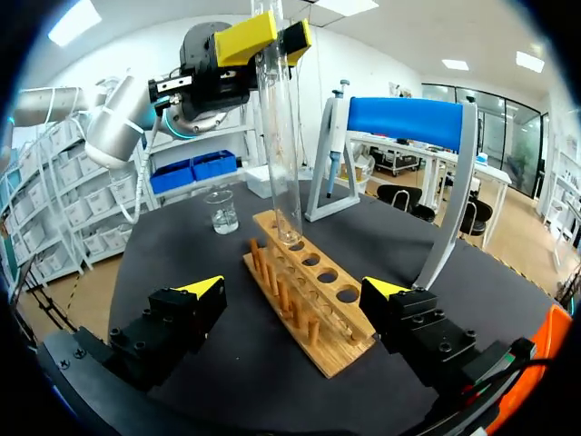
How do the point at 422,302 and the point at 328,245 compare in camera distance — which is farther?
the point at 328,245

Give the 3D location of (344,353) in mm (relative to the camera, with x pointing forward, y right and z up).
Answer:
(160, 54, -153)

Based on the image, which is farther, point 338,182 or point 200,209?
point 338,182

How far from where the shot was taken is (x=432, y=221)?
1.322 meters

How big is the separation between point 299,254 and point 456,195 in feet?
0.698

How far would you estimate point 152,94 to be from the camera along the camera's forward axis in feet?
0.338

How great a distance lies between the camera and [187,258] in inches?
13.43

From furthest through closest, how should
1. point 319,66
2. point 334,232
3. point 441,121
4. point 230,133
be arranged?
point 319,66 → point 230,133 → point 334,232 → point 441,121

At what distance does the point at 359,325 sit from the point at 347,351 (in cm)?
7.0

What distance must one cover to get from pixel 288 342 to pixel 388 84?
4671 millimetres

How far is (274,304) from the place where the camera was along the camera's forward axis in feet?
0.758

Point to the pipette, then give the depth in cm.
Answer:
(338, 127), 31.0 cm

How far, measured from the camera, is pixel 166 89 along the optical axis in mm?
107

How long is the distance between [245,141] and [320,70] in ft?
5.422

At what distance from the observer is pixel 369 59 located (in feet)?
8.764

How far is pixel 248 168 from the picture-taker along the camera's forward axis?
6.043 feet

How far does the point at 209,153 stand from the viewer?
6.614 ft

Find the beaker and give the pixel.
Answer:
[221, 211]

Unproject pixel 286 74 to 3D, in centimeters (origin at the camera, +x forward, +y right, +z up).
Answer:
(9.2, -0.5, 8.2)
